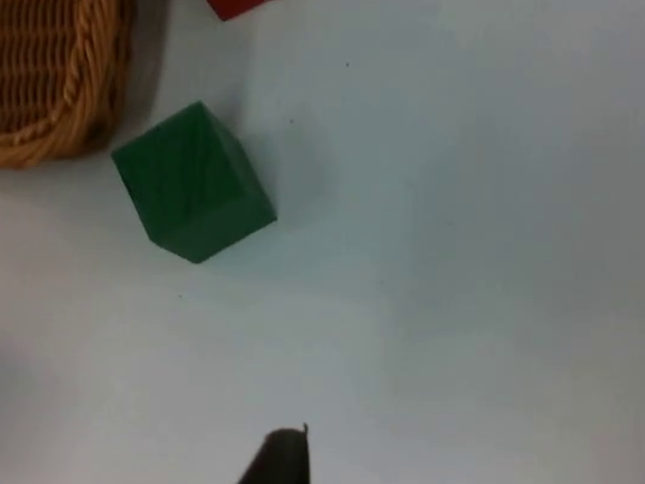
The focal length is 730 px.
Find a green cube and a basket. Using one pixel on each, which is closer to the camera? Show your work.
Green cube: at (192, 185), depth ≈ 32.8 cm
Basket: at (43, 37), depth ≈ 40.5 cm
Comparison: 32.8 < 40.5
Closer: green cube
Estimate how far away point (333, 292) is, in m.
0.35
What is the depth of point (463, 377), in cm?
33.4
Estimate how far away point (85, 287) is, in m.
0.39
